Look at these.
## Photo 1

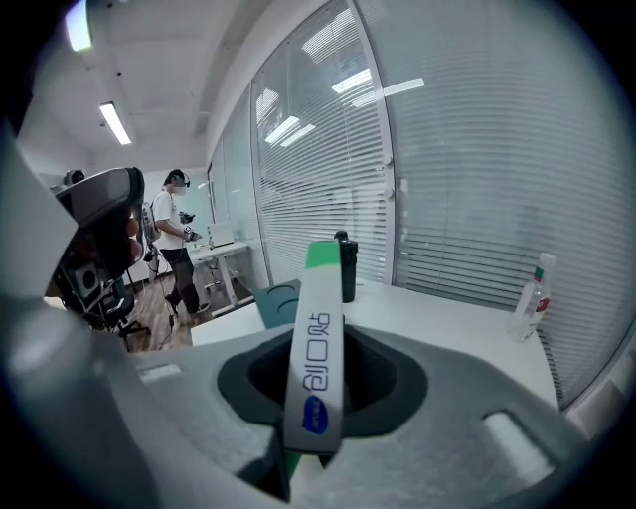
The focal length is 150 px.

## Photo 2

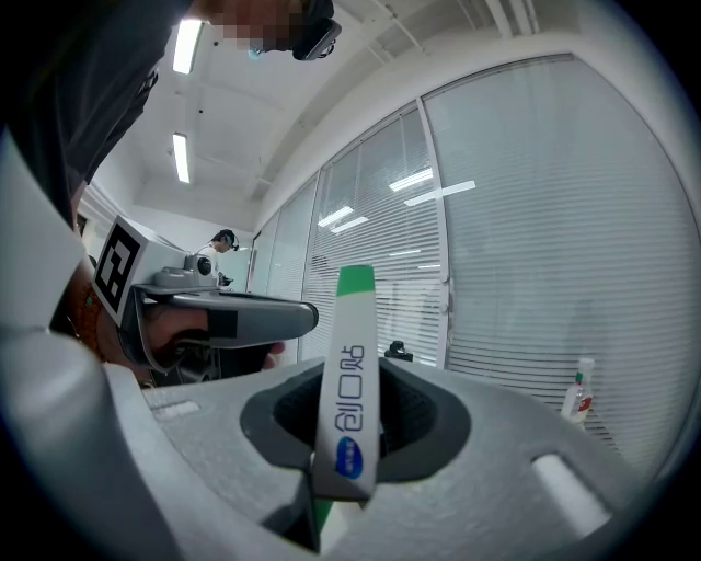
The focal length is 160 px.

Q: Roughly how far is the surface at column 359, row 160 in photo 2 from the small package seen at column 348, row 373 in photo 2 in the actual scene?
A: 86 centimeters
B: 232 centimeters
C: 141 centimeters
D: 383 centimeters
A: C: 141 centimeters
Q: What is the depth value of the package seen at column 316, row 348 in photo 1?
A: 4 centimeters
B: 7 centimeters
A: B: 7 centimeters
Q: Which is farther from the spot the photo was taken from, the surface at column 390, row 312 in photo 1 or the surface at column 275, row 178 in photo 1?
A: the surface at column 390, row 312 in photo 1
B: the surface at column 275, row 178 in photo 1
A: B: the surface at column 275, row 178 in photo 1
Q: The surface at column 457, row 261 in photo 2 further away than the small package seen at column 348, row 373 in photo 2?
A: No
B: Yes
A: B: Yes
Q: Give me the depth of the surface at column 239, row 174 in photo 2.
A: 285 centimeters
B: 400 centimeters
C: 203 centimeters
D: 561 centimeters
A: A: 285 centimeters
